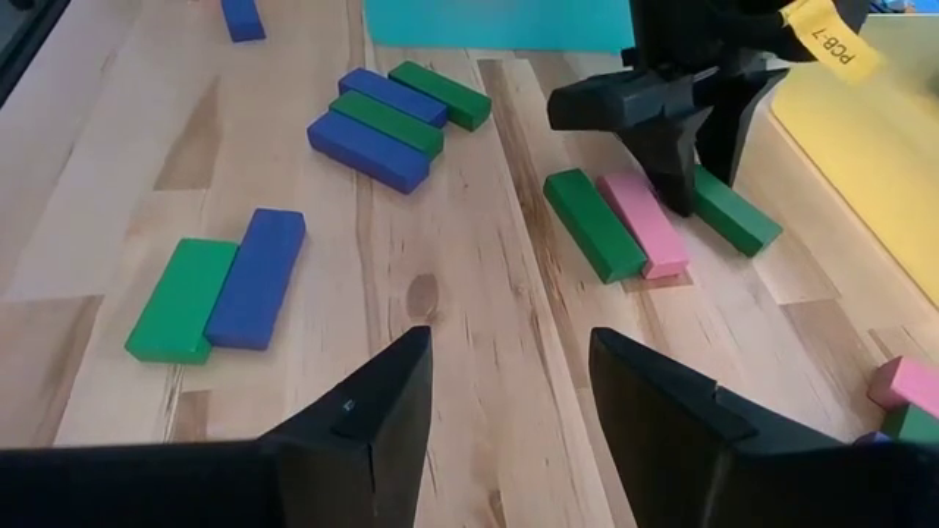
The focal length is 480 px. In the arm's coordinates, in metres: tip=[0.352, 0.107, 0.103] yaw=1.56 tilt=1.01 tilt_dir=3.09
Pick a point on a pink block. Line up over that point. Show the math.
Pink block: at (624, 188)
Going straight down, the gripper lands at: (485, 471)
Offset right in the image ≈ 0.084 m
Offset up in the image ≈ 0.161 m
Image right, in the arm's axes = (cos(yaw), sin(yaw)) = (cos(1.56), sin(1.56)) = (0.011, 1.000)
Image up, in the arm's axes = (-sin(yaw), cos(yaw)) = (-1.000, 0.011)
Move = offset right × image right + offset up × image up = 0.084 × (0.011, 1.000) + 0.161 × (-1.000, 0.011) = (-0.160, 0.086) m
New position = tip + move = (0.352, 0.107) + (-0.160, 0.086) = (0.192, 0.193) m
Length of the move = √((-0.160)² + 0.086²) = 0.182 m
Lined up already (within 0.02 m)? 0.182 ≥ 0.02, so no
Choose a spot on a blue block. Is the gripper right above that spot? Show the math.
Blue block: at (239, 329)
Going straight down, the gripper lands at: (485, 471)
Offset right in the image ≈ -0.111 m
Offset up in the image ≈ 0.053 m
Image right, in the arm's axes = (cos(yaw), sin(yaw)) = (cos(1.56), sin(1.56)) = (0.011, 1.000)
Image up, in the arm's axes = (-sin(yaw), cos(yaw)) = (-1.000, 0.011)
Move = offset right × image right + offset up × image up = -0.111 × (0.011, 1.000) + 0.053 × (-1.000, 0.011) = (-0.054, -0.110) m
New position = tip + move = (0.352, 0.107) + (-0.054, -0.110) = (0.298, -0.003) m
Length of the move = √((-0.054)² + (-0.110)²) = 0.123 m
Lined up (within 0.02 m)? 0.123 ≥ 0.02, so no
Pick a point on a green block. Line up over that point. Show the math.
Green block: at (167, 339)
Going straight down, the gripper lands at: (485, 471)
Offset right in the image ≈ -0.140 m
Offset up in the image ≈ 0.046 m
Image right, in the arm's axes = (cos(yaw), sin(yaw)) = (cos(1.56), sin(1.56)) = (0.011, 1.000)
Image up, in the arm's axes = (-sin(yaw), cos(yaw)) = (-1.000, 0.011)
Move = offset right × image right + offset up × image up = -0.140 × (0.011, 1.000) + 0.046 × (-1.000, 0.011) = (-0.048, -0.139) m
New position = tip + move = (0.352, 0.107) + (-0.048, -0.139) = (0.304, -0.032) m
Length of the move = √((-0.048)² + (-0.139)²) = 0.147 m
Lined up already (within 0.02 m)? 0.147 ≥ 0.02, so no
